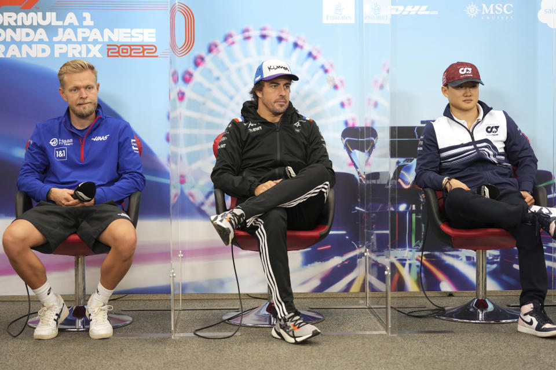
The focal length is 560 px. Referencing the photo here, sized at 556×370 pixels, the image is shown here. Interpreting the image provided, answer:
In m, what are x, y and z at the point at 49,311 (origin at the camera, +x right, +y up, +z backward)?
(-1.04, -0.58, -2.55)

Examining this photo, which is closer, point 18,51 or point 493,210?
point 493,210

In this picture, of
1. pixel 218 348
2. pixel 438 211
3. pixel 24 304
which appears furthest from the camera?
pixel 24 304

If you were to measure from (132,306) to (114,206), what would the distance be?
31.4 inches

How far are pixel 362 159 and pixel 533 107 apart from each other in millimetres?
1117

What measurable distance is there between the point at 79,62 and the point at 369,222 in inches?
68.7

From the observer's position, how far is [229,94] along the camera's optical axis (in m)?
3.40

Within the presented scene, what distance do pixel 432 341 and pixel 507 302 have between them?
109 cm

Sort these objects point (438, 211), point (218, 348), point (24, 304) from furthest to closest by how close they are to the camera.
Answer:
point (24, 304)
point (438, 211)
point (218, 348)

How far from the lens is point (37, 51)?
336cm

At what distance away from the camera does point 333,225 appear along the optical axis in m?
3.45

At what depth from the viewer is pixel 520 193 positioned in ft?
9.19

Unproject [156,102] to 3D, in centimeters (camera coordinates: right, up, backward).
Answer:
(-74, 51, -341)

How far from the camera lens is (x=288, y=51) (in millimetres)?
3387

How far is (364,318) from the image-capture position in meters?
2.87

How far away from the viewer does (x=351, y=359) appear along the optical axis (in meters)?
2.14

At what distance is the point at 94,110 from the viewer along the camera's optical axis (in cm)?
289

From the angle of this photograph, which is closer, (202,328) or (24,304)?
(202,328)

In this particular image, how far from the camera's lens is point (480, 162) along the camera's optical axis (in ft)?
9.66

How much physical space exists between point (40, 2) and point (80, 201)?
146 centimetres

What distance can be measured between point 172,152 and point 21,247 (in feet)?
2.65

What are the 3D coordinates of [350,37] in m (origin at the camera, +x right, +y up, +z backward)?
(0.44, 0.89, -3.40)
